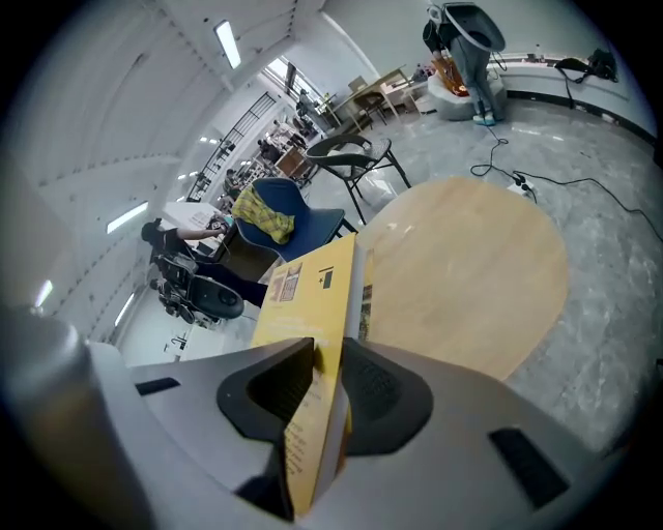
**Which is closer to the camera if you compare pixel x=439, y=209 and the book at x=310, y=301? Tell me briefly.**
The book at x=310, y=301, it seems.

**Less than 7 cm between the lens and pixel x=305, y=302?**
No.

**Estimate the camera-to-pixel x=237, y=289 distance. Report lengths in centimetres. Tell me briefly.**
Somewhere near 123.9 cm.

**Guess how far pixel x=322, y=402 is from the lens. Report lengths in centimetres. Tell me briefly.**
The camera is 9.3 cm from pixel x=322, y=402.

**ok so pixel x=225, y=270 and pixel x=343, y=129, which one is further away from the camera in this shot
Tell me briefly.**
I'd go with pixel x=343, y=129.

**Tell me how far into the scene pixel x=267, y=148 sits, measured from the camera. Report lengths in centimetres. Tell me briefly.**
Close to 338.1 cm.

